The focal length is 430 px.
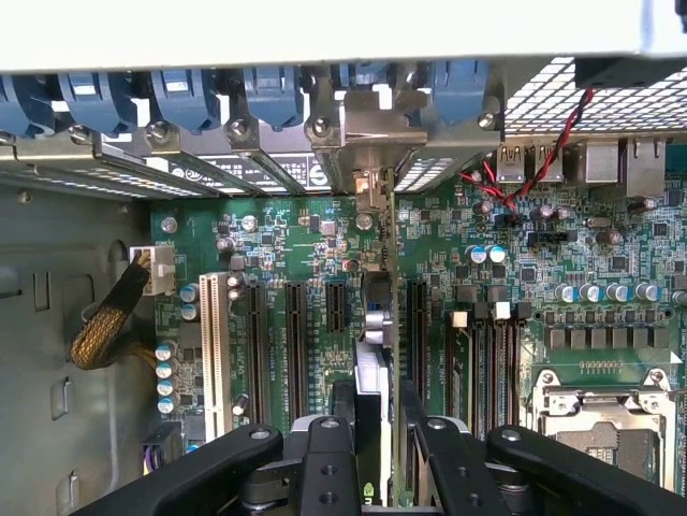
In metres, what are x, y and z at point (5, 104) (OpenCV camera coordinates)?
(-0.075, -0.035, 0.093)

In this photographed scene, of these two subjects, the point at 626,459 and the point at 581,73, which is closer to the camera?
the point at 581,73

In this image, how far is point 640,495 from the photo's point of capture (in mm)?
81

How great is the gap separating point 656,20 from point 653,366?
20.9 cm

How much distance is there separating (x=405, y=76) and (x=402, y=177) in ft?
0.198

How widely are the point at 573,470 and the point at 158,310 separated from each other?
19.4 cm

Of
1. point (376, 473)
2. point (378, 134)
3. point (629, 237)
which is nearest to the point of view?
point (378, 134)

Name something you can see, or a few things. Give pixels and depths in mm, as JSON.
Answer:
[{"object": "card", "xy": [370, 387], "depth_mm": 141}]

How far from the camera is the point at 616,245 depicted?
21.1 centimetres

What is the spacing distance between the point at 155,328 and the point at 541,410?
7.98 inches

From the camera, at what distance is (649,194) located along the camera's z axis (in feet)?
0.599

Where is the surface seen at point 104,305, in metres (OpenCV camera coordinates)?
(-0.088, 0.016, 0.154)

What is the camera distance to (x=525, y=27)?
0.203 feet

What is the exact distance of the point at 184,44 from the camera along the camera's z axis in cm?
6.3

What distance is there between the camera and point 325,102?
0.102 m

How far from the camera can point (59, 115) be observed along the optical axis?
104 mm

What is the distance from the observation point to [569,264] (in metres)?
0.213

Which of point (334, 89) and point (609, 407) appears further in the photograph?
point (609, 407)
